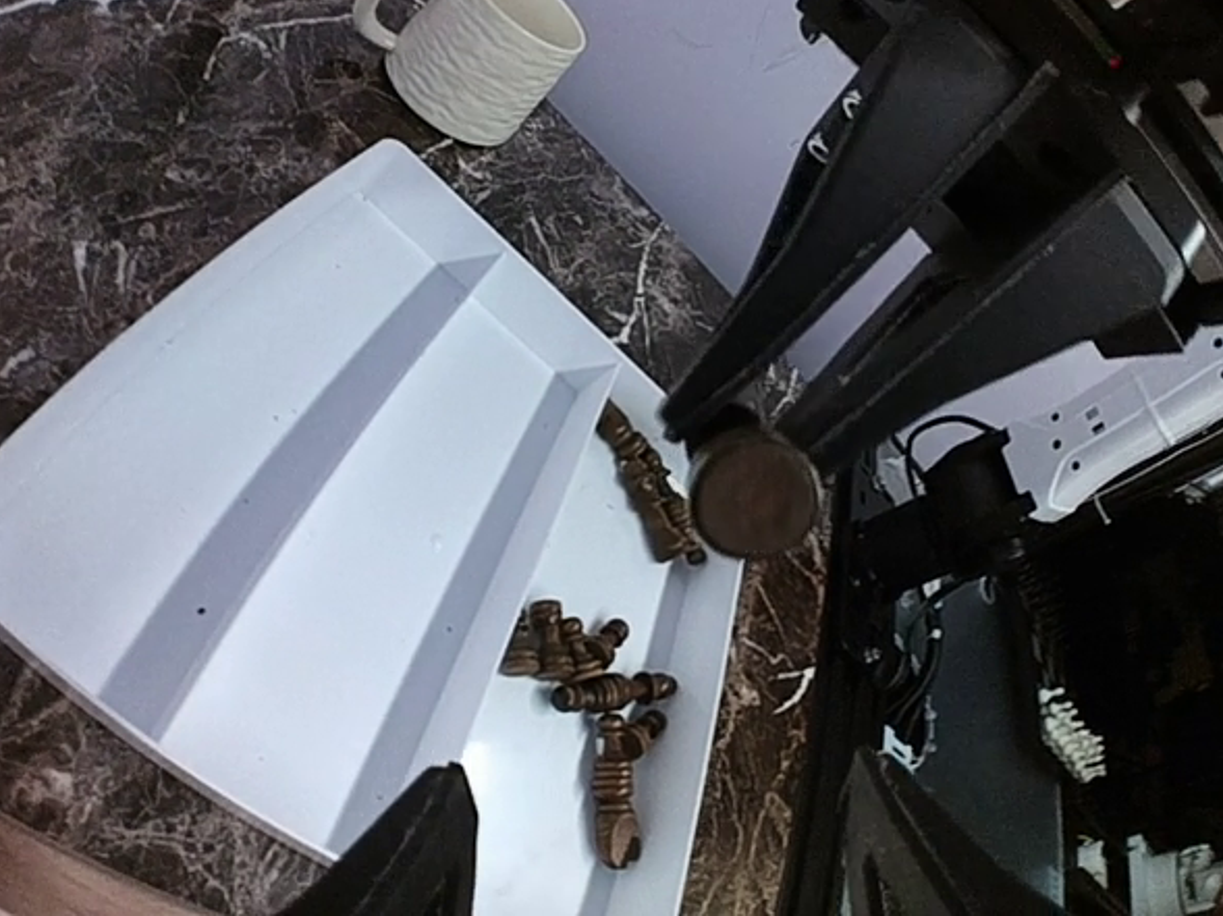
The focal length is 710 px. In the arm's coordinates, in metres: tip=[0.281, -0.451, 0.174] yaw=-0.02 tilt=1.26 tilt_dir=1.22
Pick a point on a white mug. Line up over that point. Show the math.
White mug: pixel (480, 55)
Spot straight below the gripper: (305, 831)
Offset right in the image: about -0.044 m, after correcting for the viewing angle (in raw pixels, the point is right of the landing spot)
Offset up in the image: about 0.367 m
Image right, in the arm's axes = (cos(yaw), sin(yaw)) = (cos(-0.02), sin(-0.02)) = (1.000, -0.020)
Image up, in the arm's axes = (-sin(yaw), cos(yaw)) = (0.020, 1.000)
Move = offset right * image right + offset up * image up = -0.044 * (1.000, -0.020) + 0.367 * (0.020, 1.000) = (-0.037, 0.368) m
Goal = tip + move = (0.281, -0.451) + (-0.037, 0.368) = (0.244, -0.083) m
Distance to move = sqrt((-0.037)^2 + 0.368^2) = 0.370 m
Lined up to begin with (within 0.02 m)? 0.370 >= 0.02, so no
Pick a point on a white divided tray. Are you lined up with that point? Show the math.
White divided tray: pixel (285, 516)
Spot straight below the gripper: (305, 831)
Offset right in the image: about -0.031 m
Offset up in the image: about 0.101 m
Image right, in the arm's axes = (cos(yaw), sin(yaw)) = (cos(-0.02), sin(-0.02)) = (1.000, -0.020)
Image up, in the arm's axes = (-sin(yaw), cos(yaw)) = (0.020, 1.000)
Move = offset right * image right + offset up * image up = -0.031 * (1.000, -0.020) + 0.101 * (0.020, 1.000) = (-0.029, 0.102) m
Goal = tip + move = (0.281, -0.451) + (-0.029, 0.102) = (0.252, -0.349) m
Distance to move = sqrt((-0.029)^2 + 0.102^2) = 0.106 m
Lined up (within 0.02 m)? 0.106 >= 0.02, so no
